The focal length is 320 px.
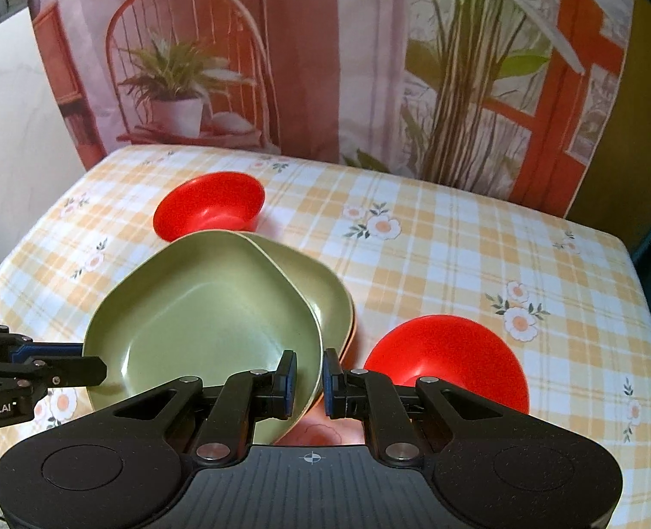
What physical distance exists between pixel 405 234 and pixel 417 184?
109mm

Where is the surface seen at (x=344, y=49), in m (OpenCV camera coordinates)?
(0.030, -0.301, 0.378)

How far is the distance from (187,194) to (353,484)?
0.34m

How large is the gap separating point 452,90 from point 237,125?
37.3cm

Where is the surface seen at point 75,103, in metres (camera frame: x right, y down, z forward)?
(-0.662, -0.450, 0.588)

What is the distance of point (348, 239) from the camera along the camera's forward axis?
0.34 meters

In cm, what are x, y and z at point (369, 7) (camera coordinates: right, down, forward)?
(6.3, -33.4, 31.6)

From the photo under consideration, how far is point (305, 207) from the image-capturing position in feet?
1.22

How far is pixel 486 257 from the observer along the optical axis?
31.9 centimetres

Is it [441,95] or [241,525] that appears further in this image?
[441,95]

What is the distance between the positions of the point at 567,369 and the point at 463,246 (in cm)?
17.2

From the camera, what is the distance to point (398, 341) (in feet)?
0.70

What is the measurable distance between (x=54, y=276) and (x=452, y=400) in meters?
0.45

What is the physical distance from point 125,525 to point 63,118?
1076 mm

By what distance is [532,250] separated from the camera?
1.076 ft

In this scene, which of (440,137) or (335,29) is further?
(440,137)

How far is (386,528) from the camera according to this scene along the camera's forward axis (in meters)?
0.04

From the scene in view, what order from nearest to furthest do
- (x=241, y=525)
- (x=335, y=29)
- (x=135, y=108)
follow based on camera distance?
1. (x=241, y=525)
2. (x=335, y=29)
3. (x=135, y=108)

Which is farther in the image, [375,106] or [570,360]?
[375,106]

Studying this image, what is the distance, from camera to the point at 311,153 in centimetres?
53.9

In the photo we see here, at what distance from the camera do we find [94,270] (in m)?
0.31

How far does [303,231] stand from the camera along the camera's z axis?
13.56 inches

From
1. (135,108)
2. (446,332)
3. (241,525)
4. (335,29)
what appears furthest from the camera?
(135,108)
